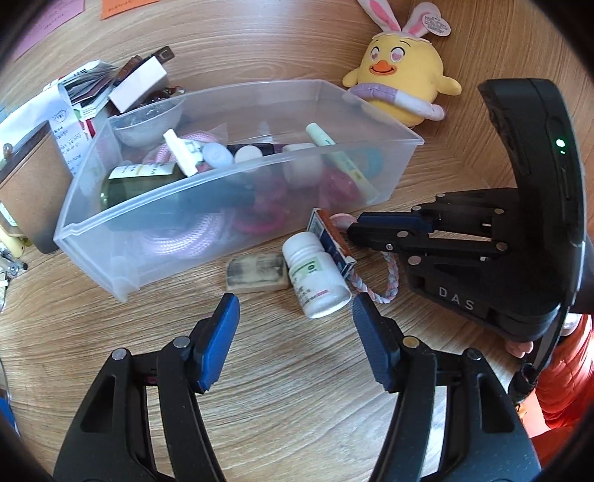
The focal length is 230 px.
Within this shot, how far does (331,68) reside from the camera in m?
0.324

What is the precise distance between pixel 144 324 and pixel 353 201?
0.603ft

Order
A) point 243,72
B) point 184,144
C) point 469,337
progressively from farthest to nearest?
point 243,72 → point 469,337 → point 184,144

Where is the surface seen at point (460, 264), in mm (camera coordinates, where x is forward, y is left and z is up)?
(89, -80, -12)

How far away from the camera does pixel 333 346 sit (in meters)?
0.127

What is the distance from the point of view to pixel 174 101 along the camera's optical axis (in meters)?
0.172

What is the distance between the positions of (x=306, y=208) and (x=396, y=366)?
0.119 m

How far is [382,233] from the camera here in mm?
141

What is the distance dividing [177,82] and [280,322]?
0.344 metres

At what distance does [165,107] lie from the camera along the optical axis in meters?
0.172

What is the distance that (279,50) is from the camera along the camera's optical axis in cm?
26.8

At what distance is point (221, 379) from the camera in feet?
0.356

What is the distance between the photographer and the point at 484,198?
0.380 ft

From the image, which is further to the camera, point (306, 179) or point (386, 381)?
point (306, 179)

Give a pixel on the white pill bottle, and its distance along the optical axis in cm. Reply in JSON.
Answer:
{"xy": [315, 274], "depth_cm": 12.5}

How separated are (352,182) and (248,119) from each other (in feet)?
0.520

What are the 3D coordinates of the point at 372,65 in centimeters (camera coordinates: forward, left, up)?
(26.7, -11.8, 27.4)

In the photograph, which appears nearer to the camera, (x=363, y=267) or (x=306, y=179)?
(x=306, y=179)
